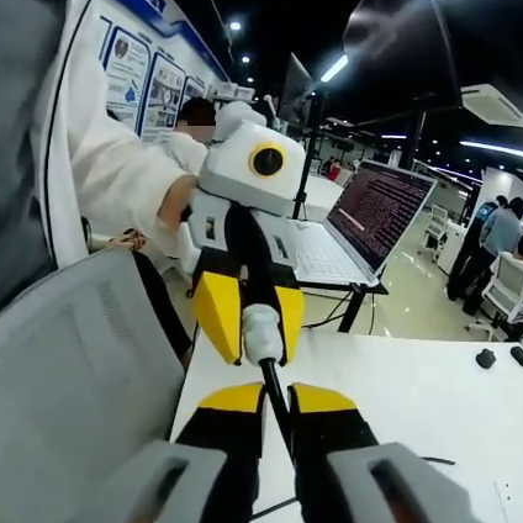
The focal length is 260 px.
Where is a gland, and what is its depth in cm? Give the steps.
Pixel: (260, 328)
Opposite edges: (242, 336), (281, 336)
Apparent size = 281 - 242 = 39 px
True size: about 2.0 cm
Distance = focal length * true size / apparent size = 260 * 2.0 / 39 = 13.3 cm
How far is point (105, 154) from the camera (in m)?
0.241
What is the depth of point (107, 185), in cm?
24.9
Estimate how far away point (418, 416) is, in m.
0.396
